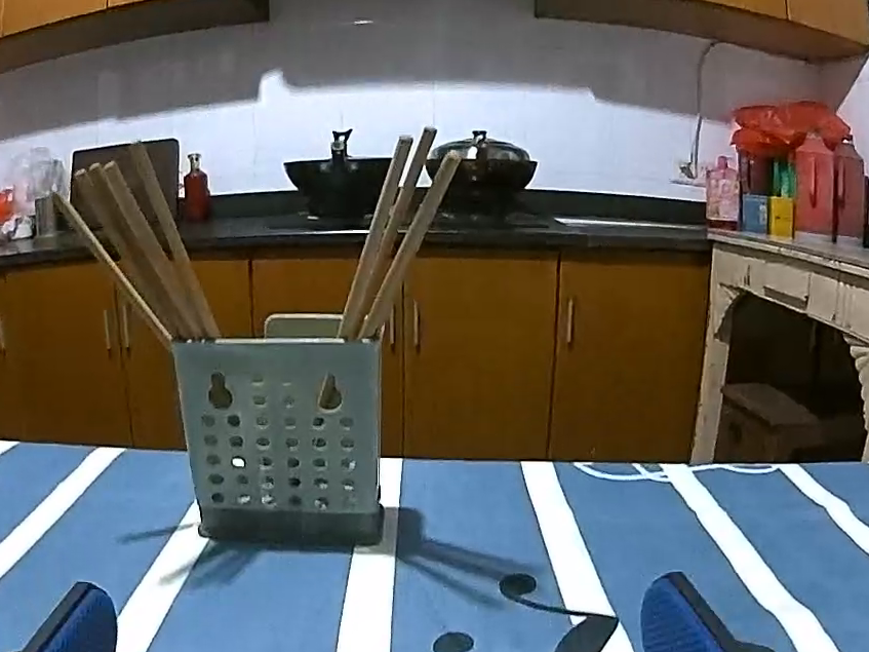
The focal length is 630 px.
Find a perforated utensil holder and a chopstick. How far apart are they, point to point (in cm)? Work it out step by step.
Perforated utensil holder: at (281, 418), depth ≈ 39.7 cm
Chopstick: at (407, 246), depth ≈ 34.2 cm
Difference across the image ≈ 12.3 cm
Depth difference = 39.7 - 34.2 = 5.5 cm
Distance = √(difference across the image² + depth difference²) = √(12.3² + 5.5²) = 13.5 cm
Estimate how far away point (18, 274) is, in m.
1.56
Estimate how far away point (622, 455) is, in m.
1.64
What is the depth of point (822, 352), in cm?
143.9
